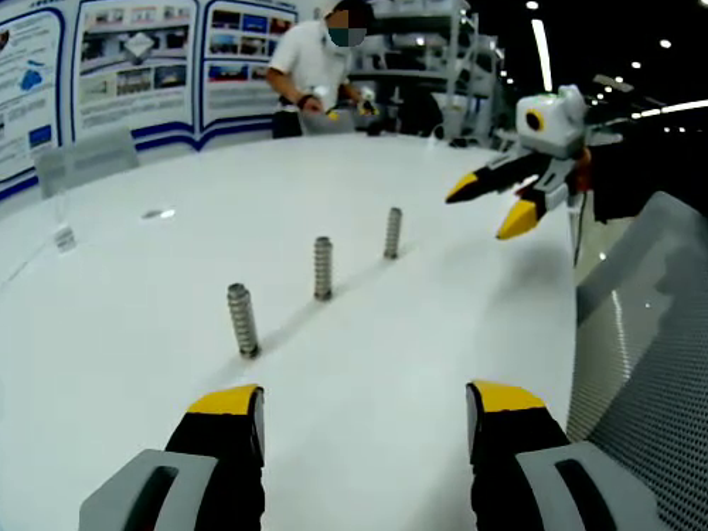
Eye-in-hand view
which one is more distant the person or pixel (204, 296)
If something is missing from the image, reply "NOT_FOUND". person
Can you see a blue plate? no
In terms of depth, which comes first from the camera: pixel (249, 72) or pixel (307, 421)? pixel (307, 421)
